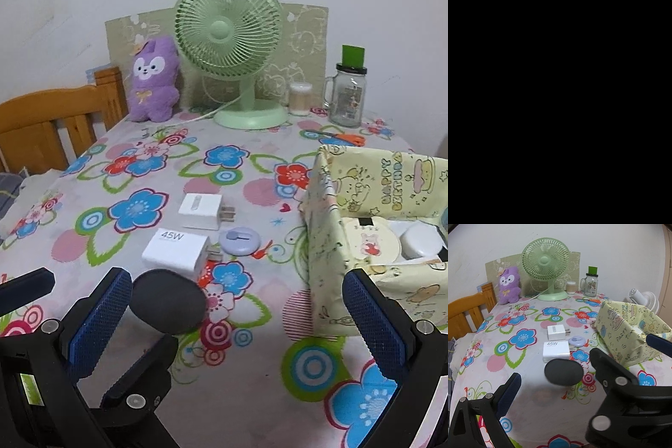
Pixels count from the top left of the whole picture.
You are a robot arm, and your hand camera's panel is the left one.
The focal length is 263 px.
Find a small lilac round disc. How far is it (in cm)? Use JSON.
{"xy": [239, 240], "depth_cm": 27.5}
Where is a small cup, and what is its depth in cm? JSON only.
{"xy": [300, 99], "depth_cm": 58.8}
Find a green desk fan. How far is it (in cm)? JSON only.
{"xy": [230, 46], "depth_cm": 40.8}
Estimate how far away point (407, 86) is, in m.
0.588
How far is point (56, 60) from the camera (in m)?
0.606
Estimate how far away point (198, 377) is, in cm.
16.6
